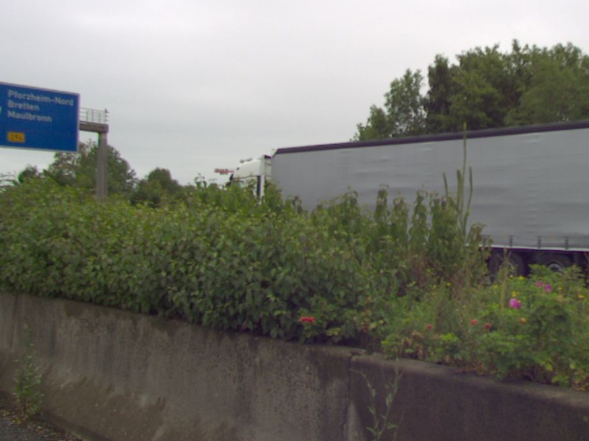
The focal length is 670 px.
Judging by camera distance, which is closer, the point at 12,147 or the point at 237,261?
the point at 237,261

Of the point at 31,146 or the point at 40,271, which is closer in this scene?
the point at 40,271

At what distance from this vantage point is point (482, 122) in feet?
113

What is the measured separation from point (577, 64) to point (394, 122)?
37.8 ft

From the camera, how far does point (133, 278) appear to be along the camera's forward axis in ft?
15.9

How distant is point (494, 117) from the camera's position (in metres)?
35.2

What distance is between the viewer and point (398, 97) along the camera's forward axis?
40.4 meters

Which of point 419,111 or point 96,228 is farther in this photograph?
point 419,111

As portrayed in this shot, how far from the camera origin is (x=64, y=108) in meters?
50.8

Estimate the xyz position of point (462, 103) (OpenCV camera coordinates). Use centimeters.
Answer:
(940, -633, 3646)

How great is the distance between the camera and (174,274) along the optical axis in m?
4.31

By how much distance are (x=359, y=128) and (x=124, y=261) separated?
44180 mm

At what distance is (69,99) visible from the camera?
5102 centimetres

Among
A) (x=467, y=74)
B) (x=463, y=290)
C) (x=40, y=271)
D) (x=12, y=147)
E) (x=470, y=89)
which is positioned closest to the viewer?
(x=463, y=290)

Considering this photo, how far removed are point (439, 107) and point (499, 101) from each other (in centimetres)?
504

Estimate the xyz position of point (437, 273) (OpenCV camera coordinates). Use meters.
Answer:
(1.12, 0.40, 5.10)

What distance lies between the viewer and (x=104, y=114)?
52.7 m

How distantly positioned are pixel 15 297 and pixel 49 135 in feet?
154

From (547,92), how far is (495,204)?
16592 mm

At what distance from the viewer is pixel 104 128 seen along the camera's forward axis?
174 ft

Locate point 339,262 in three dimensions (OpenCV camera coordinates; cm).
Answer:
(25, 21, 353)

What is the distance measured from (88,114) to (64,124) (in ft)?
9.21

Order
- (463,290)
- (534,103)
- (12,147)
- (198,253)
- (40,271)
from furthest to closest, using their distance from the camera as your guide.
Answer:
1. (12,147)
2. (534,103)
3. (40,271)
4. (463,290)
5. (198,253)
